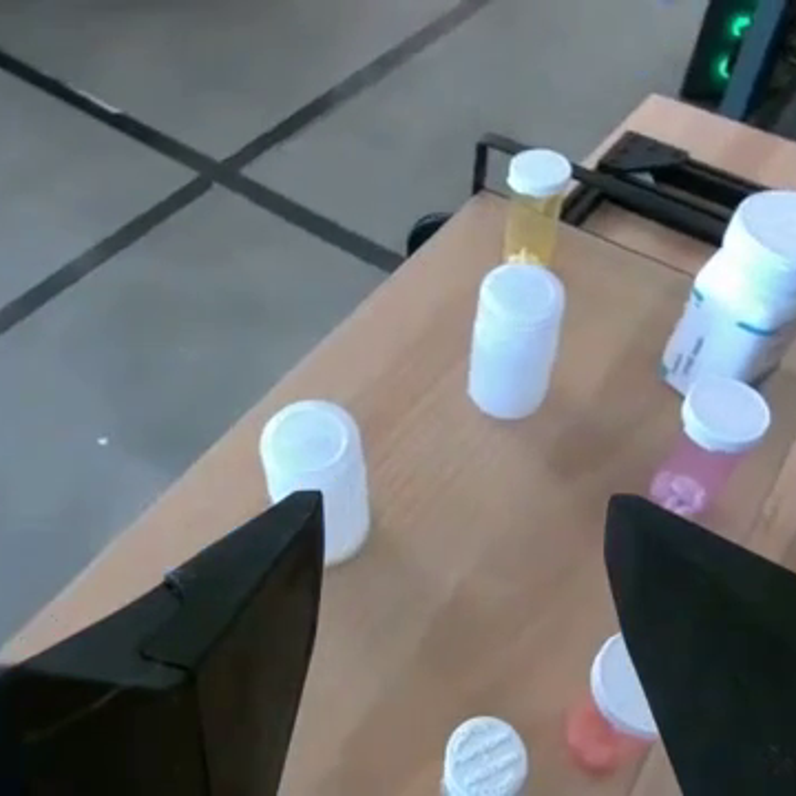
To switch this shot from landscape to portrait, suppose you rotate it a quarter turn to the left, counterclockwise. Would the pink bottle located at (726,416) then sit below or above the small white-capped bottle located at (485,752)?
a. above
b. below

a. above

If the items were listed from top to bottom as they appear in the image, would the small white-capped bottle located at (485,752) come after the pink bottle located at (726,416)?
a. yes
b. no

a. yes

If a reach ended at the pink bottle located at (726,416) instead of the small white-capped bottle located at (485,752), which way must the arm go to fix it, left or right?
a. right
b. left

b. left

